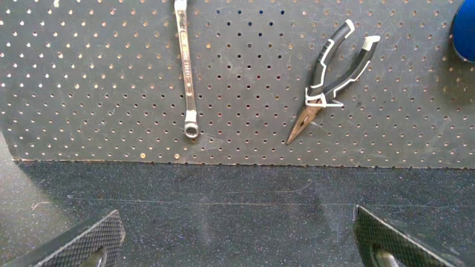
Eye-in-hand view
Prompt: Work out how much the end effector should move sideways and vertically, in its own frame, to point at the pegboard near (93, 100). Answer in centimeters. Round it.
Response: 21 centimeters left; 3 centimeters down

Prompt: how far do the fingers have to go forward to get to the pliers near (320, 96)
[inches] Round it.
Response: 9 inches

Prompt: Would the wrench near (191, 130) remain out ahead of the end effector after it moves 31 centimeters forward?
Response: no

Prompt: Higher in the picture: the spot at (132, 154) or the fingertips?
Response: the spot at (132, 154)

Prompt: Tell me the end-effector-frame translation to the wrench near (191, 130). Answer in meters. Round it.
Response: 0.07 meters left; 0.08 meters down; 0.24 meters forward

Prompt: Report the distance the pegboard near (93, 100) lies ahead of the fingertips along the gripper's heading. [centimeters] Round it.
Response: 24 centimeters

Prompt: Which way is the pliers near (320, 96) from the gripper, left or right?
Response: right

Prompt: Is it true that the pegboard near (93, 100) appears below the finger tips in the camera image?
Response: no

